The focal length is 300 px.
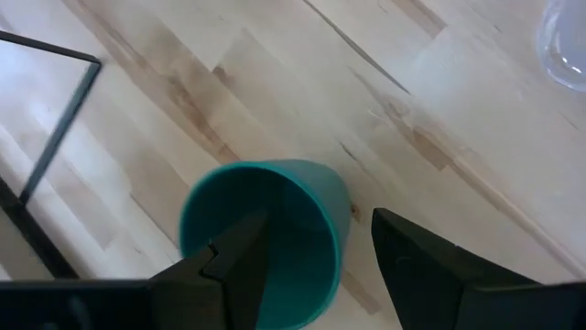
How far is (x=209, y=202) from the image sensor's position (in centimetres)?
14.9

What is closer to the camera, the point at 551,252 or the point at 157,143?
the point at 551,252

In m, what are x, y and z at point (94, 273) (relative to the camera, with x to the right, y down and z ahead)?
(-0.211, 0.111, 0.308)

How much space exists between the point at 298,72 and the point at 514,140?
14.5 centimetres

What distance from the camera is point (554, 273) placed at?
180 millimetres

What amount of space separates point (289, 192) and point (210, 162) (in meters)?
0.076

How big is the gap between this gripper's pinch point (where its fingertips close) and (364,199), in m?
0.109

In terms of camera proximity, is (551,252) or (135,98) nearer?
(551,252)

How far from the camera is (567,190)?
0.173 metres

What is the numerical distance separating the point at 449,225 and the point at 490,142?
0.058 m

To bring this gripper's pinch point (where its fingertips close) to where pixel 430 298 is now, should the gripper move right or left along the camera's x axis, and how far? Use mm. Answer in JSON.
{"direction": "right", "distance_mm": 21}

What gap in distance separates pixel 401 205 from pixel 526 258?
0.080 meters

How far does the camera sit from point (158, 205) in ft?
0.884

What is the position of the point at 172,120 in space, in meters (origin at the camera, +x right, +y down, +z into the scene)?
(-0.105, -0.040, 0.253)

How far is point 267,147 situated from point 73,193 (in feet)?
0.738

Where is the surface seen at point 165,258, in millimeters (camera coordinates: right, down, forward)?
(-122, 84, 276)

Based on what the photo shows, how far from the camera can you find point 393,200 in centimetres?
20.5

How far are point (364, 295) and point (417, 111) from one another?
5.40 inches

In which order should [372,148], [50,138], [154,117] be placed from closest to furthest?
[372,148] < [154,117] < [50,138]

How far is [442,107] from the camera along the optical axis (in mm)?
188

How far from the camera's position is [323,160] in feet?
0.710

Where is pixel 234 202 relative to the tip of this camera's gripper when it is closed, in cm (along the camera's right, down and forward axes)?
(-4.5, 0.1, 6.0)

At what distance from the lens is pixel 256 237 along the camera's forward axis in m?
0.081

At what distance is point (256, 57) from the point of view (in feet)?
0.731

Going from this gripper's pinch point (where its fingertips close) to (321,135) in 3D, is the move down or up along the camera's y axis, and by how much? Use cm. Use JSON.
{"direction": "up", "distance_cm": 4.3}

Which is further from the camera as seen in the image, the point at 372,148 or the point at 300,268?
the point at 372,148

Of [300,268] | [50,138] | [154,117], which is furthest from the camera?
[50,138]
